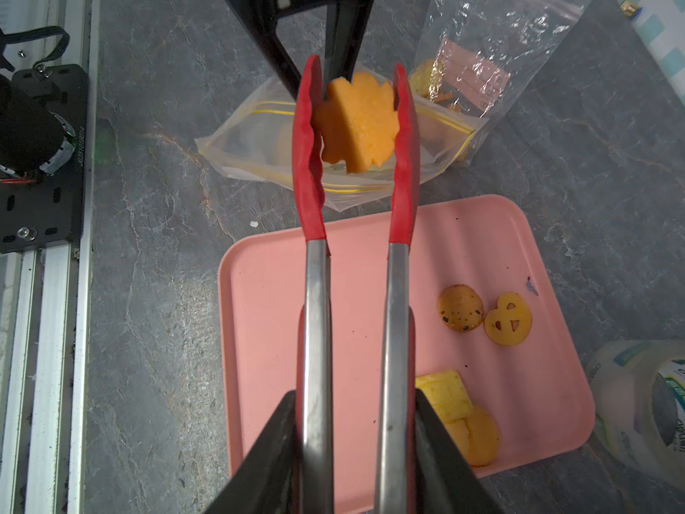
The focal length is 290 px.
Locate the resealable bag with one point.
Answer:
(253, 147)

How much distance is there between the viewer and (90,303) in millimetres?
273

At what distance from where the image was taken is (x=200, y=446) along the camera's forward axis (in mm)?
244

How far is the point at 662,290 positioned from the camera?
282 mm

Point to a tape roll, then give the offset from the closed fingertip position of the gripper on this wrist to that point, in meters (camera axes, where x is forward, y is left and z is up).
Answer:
[671,409], offset (0.157, -0.296, -0.082)

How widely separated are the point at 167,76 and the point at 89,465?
0.36m

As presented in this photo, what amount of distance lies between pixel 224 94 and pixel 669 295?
0.52m

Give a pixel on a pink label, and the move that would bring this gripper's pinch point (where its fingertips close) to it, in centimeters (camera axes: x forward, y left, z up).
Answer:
(472, 74), offset (18.2, -12.5, 21.9)

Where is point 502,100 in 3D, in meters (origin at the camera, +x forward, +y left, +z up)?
(0.266, -0.155, 0.141)

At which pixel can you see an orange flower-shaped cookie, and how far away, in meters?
(360, 125), 0.112 meters

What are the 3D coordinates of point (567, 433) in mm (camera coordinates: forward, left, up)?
(243, -195, -142)

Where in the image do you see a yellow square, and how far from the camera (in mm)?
(445, 394), 237 mm

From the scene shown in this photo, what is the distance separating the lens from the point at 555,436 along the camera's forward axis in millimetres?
243

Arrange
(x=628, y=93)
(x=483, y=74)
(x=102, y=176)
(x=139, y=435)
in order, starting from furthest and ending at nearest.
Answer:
(x=628, y=93) > (x=102, y=176) > (x=483, y=74) > (x=139, y=435)

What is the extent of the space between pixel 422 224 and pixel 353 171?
0.19 meters

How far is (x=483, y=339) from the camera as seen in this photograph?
26.4 cm

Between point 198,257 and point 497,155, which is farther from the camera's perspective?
point 497,155

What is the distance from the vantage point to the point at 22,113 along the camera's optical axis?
25.9cm

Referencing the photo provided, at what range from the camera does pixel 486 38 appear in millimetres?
264

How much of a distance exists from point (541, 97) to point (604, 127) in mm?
82

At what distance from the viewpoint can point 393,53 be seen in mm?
359

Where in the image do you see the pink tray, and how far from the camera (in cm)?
(261, 312), 26.9 cm

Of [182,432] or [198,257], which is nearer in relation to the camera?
[182,432]
